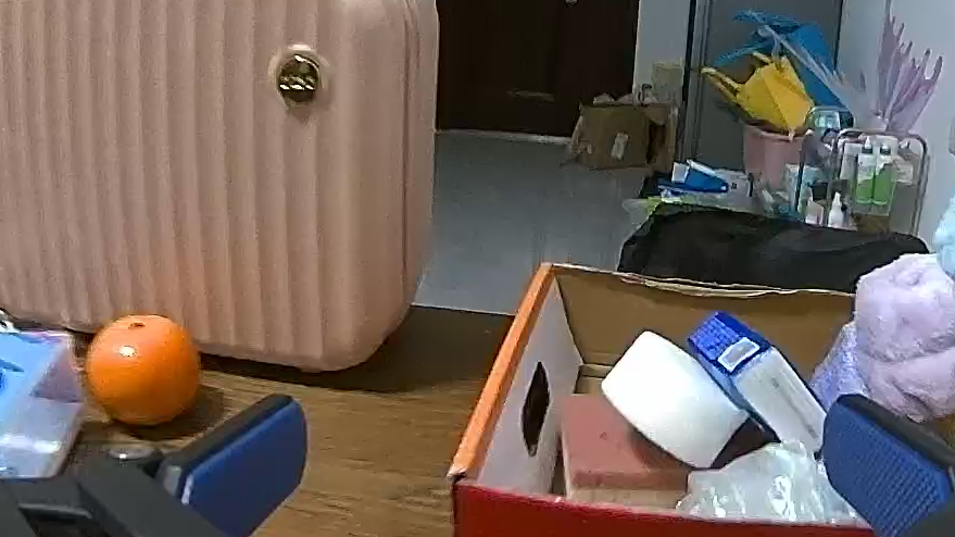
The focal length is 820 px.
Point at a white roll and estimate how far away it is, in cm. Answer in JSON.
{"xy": [658, 385], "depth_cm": 33.2}
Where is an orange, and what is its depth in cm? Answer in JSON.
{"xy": [139, 365], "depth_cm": 36.7}
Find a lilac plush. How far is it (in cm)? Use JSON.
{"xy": [906, 350], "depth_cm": 29.2}
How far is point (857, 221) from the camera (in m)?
1.924
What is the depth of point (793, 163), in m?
2.429
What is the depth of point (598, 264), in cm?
287.3
